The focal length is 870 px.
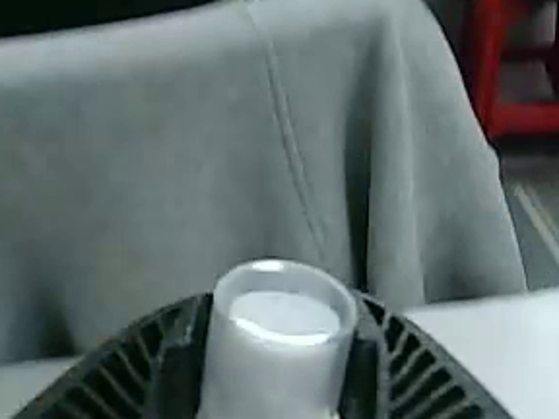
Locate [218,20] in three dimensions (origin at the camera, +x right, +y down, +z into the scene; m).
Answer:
(-0.030, -0.094, 0.436)

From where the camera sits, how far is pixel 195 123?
17.38 inches

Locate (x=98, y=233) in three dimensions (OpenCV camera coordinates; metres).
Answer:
(-0.098, 0.013, 0.476)

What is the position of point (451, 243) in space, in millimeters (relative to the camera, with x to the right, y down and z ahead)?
(104, 21, 526)

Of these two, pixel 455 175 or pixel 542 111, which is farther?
pixel 542 111

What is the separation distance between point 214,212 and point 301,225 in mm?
51

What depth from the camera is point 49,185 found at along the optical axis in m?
0.46

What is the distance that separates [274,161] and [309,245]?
0.06m

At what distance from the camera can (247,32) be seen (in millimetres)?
429

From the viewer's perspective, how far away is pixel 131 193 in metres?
0.46

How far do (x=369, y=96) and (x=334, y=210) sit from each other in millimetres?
72

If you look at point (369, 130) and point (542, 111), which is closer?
point (369, 130)

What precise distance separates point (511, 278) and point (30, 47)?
1.021 feet

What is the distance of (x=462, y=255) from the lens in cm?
53.0

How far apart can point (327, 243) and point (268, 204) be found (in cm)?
4.6

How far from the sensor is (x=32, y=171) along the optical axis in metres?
0.45

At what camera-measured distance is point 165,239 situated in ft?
1.57

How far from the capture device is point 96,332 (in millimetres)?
520

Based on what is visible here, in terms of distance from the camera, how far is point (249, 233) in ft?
1.63

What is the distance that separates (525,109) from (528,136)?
9.3cm
